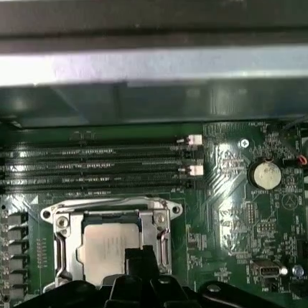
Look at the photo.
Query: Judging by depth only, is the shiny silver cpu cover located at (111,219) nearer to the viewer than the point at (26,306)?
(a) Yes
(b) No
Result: b
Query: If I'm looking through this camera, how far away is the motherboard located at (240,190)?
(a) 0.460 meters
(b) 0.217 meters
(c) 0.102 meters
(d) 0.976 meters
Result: b
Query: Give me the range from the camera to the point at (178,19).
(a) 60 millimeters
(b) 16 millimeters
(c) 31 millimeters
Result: a
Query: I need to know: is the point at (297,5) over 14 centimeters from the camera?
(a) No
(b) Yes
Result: a
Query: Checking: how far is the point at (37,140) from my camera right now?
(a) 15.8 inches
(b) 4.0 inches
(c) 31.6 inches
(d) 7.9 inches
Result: d
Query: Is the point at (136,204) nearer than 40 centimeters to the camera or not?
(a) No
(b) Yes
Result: b
